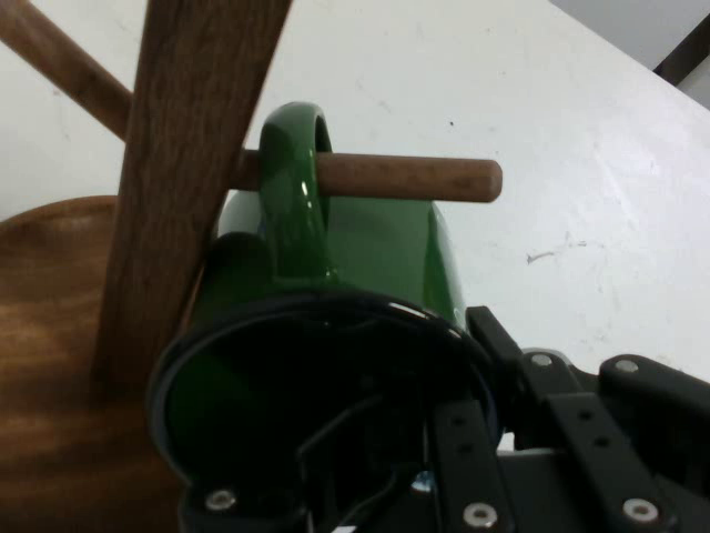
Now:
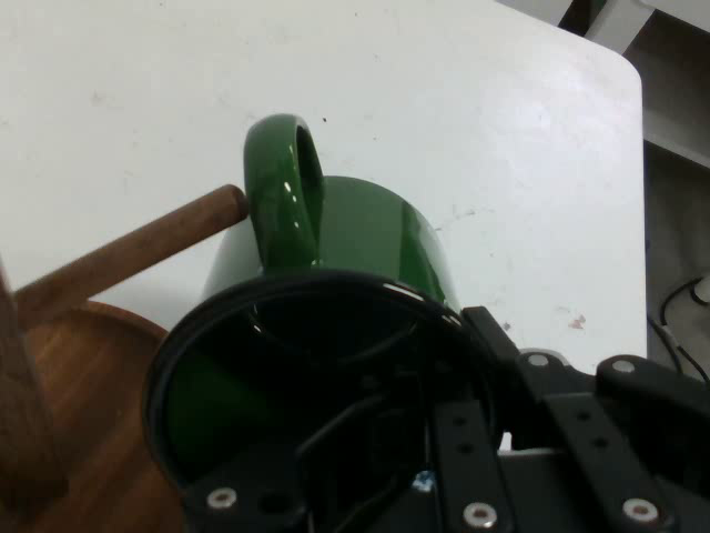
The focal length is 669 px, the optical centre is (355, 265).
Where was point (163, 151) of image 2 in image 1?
hidden
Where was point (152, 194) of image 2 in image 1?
hidden
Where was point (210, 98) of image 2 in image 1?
[347, 79]
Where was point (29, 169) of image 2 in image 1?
hidden
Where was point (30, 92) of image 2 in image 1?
hidden
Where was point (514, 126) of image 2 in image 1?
[627, 168]
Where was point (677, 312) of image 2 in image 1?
hidden
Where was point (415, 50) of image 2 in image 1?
[540, 75]
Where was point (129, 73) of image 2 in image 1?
hidden
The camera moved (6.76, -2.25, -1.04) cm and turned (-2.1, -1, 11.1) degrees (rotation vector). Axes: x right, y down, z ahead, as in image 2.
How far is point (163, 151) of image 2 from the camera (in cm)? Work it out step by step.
In image 1: hidden, so can't triangulate
Estimated depth ≈ 38.1 cm
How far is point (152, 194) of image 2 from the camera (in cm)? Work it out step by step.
In image 1: hidden, so can't triangulate
Estimated depth ≈ 36.3 cm
